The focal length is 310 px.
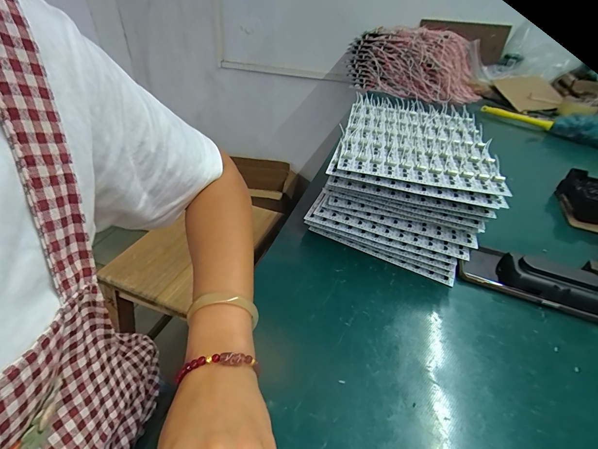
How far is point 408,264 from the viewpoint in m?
0.40

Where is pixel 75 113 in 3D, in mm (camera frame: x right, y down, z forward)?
(-144, -71, 198)

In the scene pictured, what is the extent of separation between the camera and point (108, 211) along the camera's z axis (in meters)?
0.26

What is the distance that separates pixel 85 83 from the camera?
0.669 feet

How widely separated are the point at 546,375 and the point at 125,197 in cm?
42.3

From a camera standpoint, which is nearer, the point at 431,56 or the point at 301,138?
the point at 431,56

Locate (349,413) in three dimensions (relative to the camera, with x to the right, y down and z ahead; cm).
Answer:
(4.2, 15.7, 25.6)

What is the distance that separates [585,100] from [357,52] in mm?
673

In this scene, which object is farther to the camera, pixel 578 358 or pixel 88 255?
pixel 578 358

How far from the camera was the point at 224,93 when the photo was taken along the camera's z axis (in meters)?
1.52

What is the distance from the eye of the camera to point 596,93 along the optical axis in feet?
2.78

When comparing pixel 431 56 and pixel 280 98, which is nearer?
pixel 431 56

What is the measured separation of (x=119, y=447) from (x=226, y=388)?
155mm

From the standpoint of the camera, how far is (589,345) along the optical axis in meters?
0.33

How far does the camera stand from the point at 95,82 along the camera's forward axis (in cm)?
21.3

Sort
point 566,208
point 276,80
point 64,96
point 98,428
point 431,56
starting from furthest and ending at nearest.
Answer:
point 276,80
point 431,56
point 566,208
point 98,428
point 64,96

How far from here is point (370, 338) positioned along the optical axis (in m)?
0.31

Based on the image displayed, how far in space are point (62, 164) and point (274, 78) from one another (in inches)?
52.75

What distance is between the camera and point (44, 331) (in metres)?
0.17

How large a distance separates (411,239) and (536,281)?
14.9 cm

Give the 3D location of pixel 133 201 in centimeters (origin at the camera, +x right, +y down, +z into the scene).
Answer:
(-14.4, -2.0, 26.7)

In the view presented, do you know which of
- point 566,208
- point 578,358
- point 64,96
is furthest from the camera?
point 566,208

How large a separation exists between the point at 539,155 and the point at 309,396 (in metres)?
0.91
